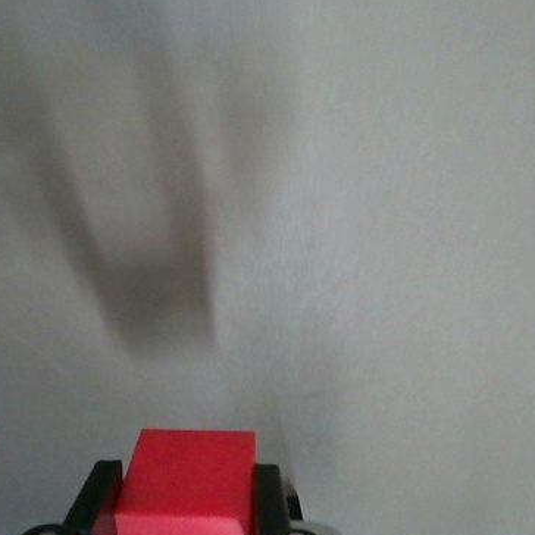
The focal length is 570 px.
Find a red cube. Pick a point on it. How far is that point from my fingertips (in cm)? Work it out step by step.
Where the fingertips would meet: pixel (186, 519), depth ~ 16.4 cm
Red cube: pixel (184, 518), depth ~ 13.3 cm
Forward = object depth - fingertip depth = 13.3 - 16.4 = -3.1 cm
Right of the fingertips ~ 0.2 cm
Down from the fingertips ~ -1.2 cm
Distance = sqrt(forward**2 + right**2 + down**2) = sqrt((-3.1)**2 + 0.2**2 + (-1.2)**2) = 3.3 cm
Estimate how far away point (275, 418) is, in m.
0.245
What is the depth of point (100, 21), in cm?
16.9
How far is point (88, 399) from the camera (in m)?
0.238
